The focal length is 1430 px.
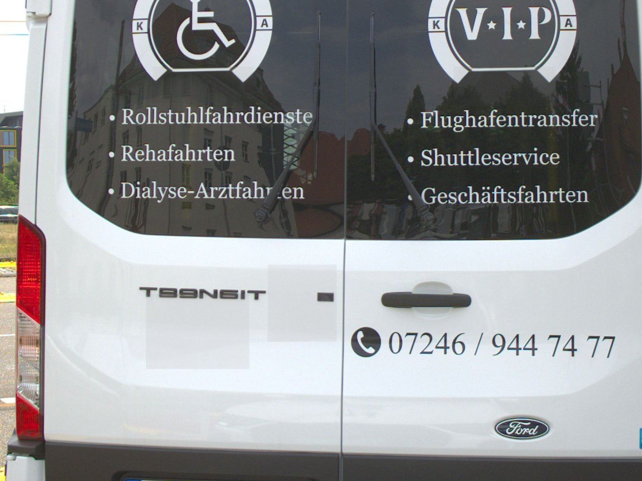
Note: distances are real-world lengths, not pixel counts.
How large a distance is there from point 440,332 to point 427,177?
1.37 ft

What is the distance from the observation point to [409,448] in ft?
12.5

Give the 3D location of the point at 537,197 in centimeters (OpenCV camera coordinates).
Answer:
(58, -11, 387)

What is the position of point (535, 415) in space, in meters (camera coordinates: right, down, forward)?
(0.56, 0.46, 3.78)

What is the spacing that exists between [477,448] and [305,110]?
1.00 m

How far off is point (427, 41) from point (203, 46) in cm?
61

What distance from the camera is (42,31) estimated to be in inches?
158

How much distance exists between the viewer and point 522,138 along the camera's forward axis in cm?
380

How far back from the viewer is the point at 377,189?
3.71 m

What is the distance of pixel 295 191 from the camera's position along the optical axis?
3.88 meters

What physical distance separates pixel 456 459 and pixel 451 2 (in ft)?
3.94

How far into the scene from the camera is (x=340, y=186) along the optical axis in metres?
3.87

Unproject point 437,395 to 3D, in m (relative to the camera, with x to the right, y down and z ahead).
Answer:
(0.31, 0.40, 3.77)

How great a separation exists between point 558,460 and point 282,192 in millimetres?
1023

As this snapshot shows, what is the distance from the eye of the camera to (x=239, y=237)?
12.8ft

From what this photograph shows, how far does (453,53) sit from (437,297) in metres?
0.65

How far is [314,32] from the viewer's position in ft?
13.1

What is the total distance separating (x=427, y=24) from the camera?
3.92 metres
